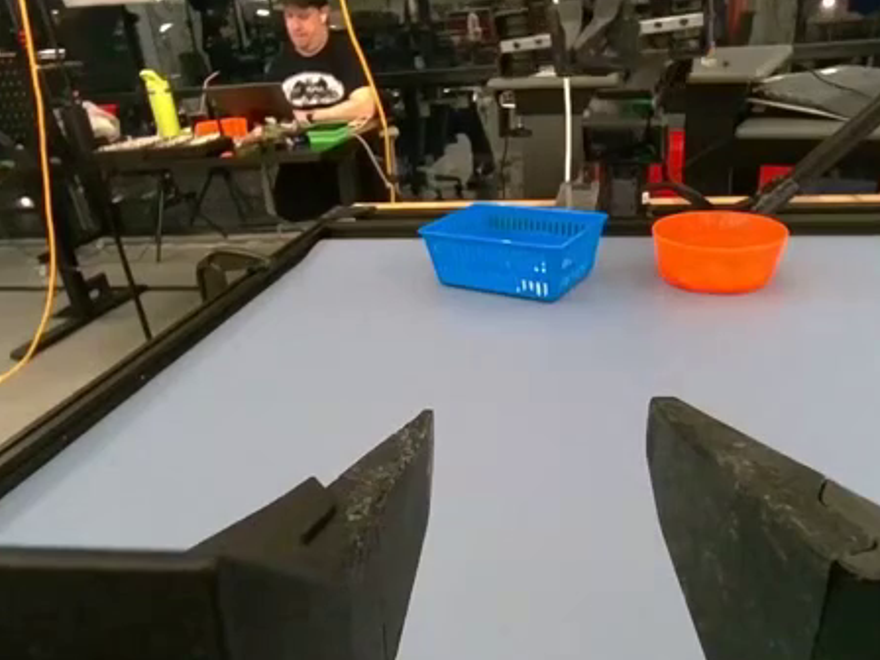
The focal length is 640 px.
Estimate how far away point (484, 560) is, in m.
0.30
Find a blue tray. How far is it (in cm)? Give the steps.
Pixel: (511, 250)
Opposite edges: (427, 246), (594, 258)
Apparent span = √((594 − 427)² + (258 − 246)²) = 167 px
Real span ≈ 16.0 cm
Distance = focal length × real span / apparent span = 640 × 16.0 / 167 = 61.3 cm
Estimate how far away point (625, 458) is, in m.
0.36
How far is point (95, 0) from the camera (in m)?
2.88
